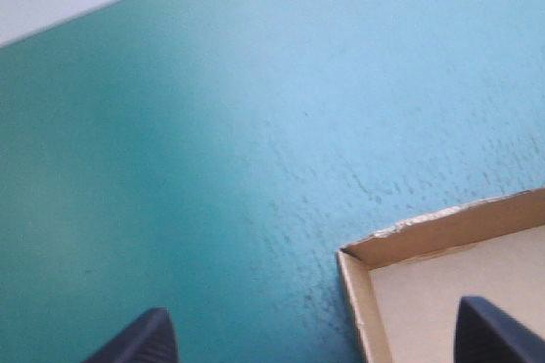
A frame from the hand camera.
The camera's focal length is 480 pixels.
how far is the box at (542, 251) in front of gripper along the direction its pointing
Report lengths in mm. Format: JSON
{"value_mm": 232}
Say whether the arm needs to shift left or right to align with the box. Format: JSON
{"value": "right"}
